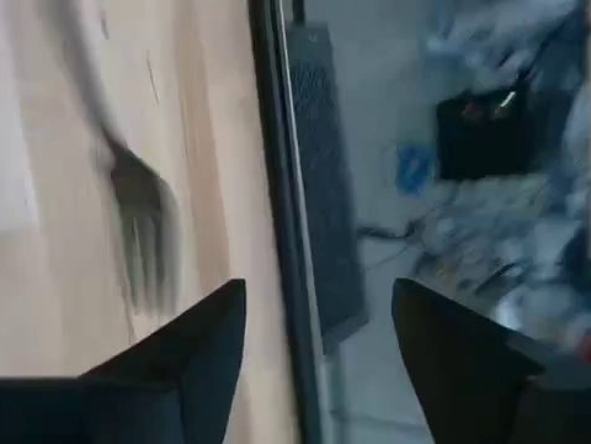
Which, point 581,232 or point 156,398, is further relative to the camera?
point 581,232

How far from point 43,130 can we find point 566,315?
10.287ft

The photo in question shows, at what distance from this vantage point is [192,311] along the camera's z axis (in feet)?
0.269

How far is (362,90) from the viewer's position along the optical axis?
182.0 centimetres

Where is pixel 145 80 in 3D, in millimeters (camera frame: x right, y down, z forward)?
(-105, -99, 276)

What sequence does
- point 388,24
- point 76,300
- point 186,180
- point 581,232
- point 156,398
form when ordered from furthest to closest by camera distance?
point 581,232 > point 388,24 > point 186,180 > point 76,300 > point 156,398

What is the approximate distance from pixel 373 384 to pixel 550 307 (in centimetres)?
156.3

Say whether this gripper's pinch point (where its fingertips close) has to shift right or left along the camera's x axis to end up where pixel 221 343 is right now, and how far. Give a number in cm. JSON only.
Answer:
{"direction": "left", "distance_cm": 2.0}

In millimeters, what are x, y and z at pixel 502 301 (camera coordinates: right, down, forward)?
(1358, 522, 2660)

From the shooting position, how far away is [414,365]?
0.092 metres

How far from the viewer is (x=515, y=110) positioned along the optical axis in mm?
2061

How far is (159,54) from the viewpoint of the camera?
0.283 metres

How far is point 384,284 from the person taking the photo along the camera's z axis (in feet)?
6.375

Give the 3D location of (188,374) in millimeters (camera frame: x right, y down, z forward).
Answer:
(-16, 23, 59)

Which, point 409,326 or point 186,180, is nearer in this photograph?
point 409,326

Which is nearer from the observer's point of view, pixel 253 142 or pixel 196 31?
pixel 196 31

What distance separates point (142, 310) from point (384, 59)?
6.414 ft

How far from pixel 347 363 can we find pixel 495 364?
1.801 m

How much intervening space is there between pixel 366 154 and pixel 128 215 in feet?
5.411

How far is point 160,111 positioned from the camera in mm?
284

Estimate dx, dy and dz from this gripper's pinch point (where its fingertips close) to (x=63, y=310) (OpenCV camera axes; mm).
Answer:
(-149, 35, 129)

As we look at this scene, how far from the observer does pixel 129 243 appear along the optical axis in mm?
268

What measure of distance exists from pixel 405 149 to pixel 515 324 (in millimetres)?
1620

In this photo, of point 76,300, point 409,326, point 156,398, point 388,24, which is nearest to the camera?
point 156,398

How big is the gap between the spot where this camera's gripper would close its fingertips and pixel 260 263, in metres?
0.246

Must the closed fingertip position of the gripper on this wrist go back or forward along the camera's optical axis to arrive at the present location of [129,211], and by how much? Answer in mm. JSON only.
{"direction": "forward", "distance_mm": 159}

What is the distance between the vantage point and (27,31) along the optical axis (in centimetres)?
22.4
